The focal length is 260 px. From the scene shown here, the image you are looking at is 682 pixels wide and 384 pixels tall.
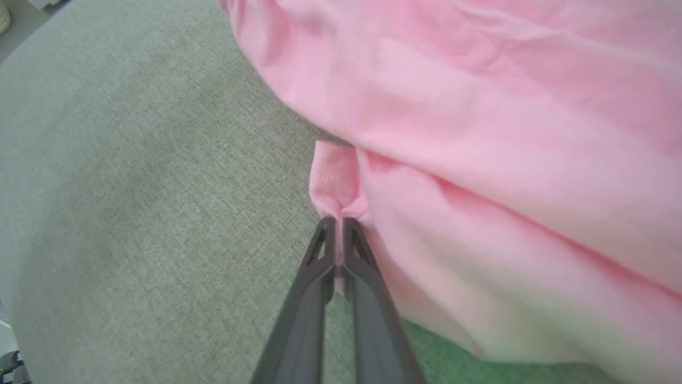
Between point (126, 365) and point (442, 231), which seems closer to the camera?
point (442, 231)

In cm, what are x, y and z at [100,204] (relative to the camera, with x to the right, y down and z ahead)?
(-13.1, 0.7, 14.1)

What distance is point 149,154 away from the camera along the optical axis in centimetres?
14.3

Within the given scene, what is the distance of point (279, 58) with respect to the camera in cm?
12.6

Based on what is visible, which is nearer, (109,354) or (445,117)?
(445,117)

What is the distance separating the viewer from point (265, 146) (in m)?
0.130

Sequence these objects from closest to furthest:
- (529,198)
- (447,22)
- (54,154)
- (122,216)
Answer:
(529,198) → (447,22) → (122,216) → (54,154)

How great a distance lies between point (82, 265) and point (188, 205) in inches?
2.77

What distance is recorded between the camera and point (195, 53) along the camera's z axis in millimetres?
164

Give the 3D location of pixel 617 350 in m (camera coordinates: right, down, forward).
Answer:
(0.081, 0.046, 0.070)

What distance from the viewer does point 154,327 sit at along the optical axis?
4.52 inches

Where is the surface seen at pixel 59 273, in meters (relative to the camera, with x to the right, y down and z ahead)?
(-0.153, 0.045, 0.138)

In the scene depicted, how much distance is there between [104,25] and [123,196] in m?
0.167

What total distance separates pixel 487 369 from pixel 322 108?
0.113 m

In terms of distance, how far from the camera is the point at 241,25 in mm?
132

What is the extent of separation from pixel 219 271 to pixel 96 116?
140 millimetres

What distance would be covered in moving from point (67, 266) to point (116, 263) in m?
0.038

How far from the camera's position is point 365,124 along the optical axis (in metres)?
0.101

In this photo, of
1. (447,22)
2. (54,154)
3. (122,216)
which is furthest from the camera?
(54,154)

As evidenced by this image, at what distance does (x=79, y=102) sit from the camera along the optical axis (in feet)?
0.564

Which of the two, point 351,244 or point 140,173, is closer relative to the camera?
point 351,244

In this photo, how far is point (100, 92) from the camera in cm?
17.0

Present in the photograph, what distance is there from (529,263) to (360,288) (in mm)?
52
